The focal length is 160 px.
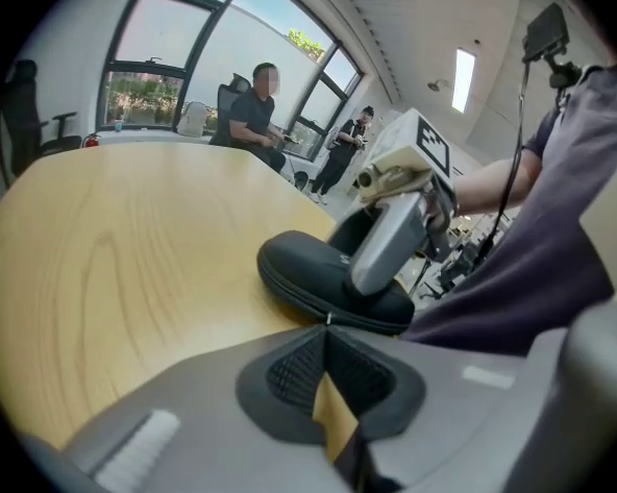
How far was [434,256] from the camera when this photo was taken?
141 millimetres

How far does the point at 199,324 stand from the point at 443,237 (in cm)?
23.5

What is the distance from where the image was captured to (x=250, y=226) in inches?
7.77

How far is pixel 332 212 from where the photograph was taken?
241.8cm

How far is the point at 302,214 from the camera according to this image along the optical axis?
28.7 cm

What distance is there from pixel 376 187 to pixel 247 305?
17.5 centimetres

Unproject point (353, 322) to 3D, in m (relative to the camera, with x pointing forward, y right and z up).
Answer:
(0.100, 0.031, -0.053)

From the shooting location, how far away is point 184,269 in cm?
11.8

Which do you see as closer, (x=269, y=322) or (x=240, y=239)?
(x=269, y=322)

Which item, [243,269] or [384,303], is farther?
[243,269]

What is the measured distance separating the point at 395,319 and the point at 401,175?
0.414 feet

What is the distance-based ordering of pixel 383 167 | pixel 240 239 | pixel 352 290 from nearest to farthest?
1. pixel 352 290
2. pixel 383 167
3. pixel 240 239

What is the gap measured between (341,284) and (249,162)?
0.41 metres

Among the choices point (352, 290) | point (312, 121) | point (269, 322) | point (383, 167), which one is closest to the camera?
point (352, 290)

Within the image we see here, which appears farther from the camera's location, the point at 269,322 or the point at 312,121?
the point at 312,121

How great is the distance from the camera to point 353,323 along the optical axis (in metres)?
0.10

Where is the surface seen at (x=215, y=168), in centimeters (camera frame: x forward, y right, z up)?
(27.2, -18.7, 15.5)

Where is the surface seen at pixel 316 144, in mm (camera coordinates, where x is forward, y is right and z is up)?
(2702, 125, 1964)

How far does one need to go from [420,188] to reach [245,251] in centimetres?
17.6

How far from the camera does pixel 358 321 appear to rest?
3.94 inches

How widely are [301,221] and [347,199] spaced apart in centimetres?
340.9

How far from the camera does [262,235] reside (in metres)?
0.20

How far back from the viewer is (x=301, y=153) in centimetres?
270.4
